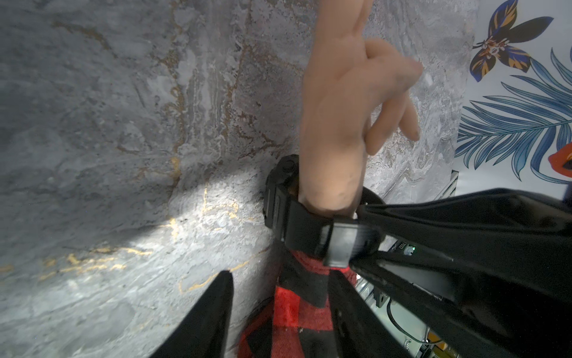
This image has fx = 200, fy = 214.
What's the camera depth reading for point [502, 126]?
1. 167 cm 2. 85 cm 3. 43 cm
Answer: 3.
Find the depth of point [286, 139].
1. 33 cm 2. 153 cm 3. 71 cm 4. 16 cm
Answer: 4.
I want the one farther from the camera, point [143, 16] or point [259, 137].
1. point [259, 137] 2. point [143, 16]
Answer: 1.
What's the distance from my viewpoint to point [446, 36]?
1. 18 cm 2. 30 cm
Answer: 2.
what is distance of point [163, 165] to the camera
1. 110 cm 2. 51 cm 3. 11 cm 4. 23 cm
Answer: 3.
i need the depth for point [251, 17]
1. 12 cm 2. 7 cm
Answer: 1.
